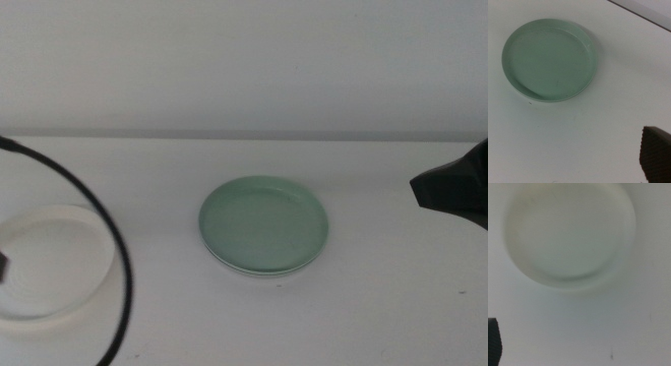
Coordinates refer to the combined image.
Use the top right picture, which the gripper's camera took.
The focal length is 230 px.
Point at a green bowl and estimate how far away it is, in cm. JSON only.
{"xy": [550, 58], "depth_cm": 46.7}
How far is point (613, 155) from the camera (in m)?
0.40
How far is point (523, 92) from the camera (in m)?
0.43
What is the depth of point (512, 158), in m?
0.40
